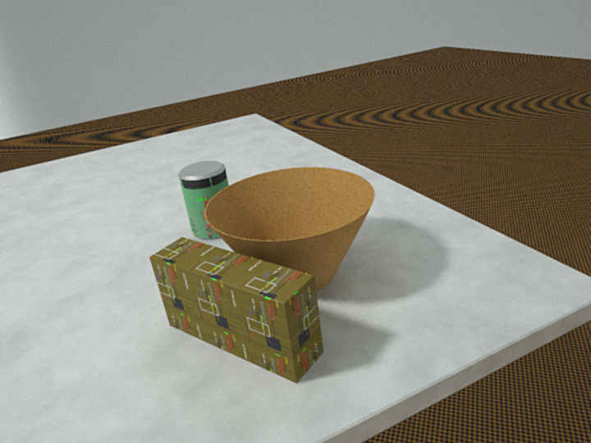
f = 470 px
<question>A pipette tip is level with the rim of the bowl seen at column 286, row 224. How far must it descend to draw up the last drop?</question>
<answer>11.2 cm</answer>
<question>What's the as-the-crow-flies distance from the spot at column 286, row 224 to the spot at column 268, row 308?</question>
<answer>25.4 cm</answer>
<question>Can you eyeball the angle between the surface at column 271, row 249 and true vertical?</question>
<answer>25°</answer>
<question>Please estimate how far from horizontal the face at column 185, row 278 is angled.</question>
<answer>90°</answer>
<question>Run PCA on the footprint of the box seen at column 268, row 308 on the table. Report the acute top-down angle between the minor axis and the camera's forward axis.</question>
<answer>35°</answer>
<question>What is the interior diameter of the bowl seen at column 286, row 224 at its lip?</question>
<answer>20.8 cm</answer>
